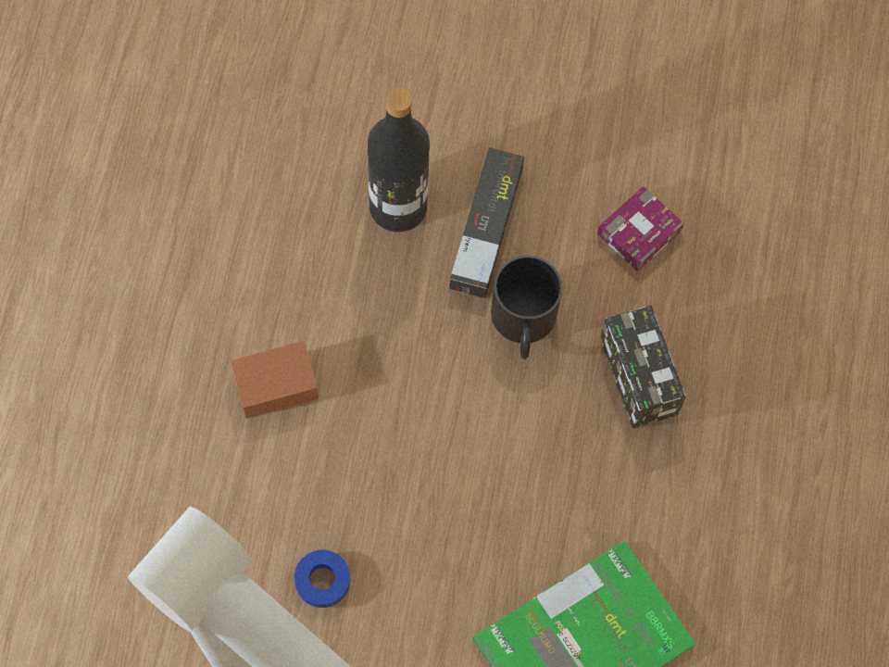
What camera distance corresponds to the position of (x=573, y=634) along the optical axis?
238.8 centimetres

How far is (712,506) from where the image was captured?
246.0cm

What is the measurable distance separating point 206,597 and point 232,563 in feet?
0.12

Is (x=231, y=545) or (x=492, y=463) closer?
(x=231, y=545)

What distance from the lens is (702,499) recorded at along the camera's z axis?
2.46m

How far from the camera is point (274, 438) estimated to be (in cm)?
247.8

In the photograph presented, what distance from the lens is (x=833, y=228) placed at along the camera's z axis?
2597 mm

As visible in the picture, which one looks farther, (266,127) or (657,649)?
(266,127)

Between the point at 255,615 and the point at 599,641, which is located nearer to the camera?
the point at 255,615

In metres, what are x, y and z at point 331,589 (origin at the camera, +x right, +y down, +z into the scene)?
(-0.136, 0.309, 2.393)

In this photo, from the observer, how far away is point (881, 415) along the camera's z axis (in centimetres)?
250.7

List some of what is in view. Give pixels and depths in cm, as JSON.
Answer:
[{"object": "box", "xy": [640, 228], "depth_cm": 256.1}]

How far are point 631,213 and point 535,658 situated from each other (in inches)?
23.33

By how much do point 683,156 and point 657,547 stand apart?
0.54m

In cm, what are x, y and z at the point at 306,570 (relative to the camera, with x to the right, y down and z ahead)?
(-16.8, 28.7, 240.0)

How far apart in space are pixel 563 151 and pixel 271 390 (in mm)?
515

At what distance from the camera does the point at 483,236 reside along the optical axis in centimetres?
254.0

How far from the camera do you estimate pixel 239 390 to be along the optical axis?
2453 mm
